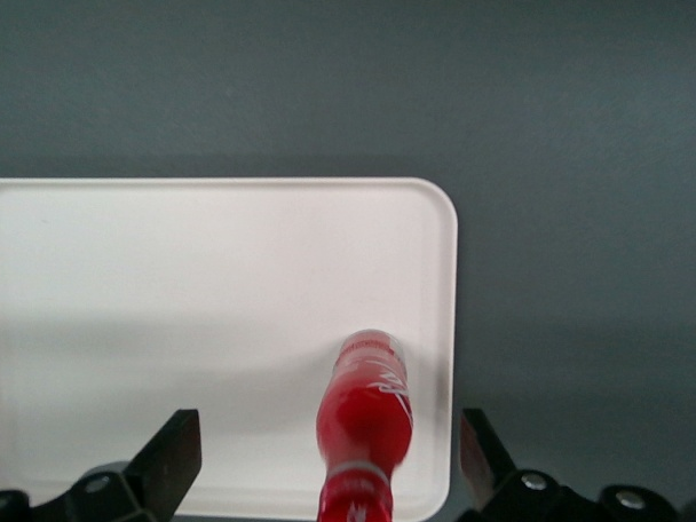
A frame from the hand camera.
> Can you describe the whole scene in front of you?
You are looking at a plain dark grey surface with a pale, round-cornered tray on it that runs out of view on the left. A glossy red bottle with white markings is near the tray's right side, partly cut off by the bottom of the view. Your black gripper fingers are open at the lower left and lower right, with the bottle between them.
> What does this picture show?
A red bottle with white markings stands on a pale tray on a dark grey surface, with the two black fingers of your gripper at the bottom of the view.
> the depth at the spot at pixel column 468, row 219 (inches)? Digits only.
13.0
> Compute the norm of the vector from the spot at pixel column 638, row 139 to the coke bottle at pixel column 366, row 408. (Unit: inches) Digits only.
11.0
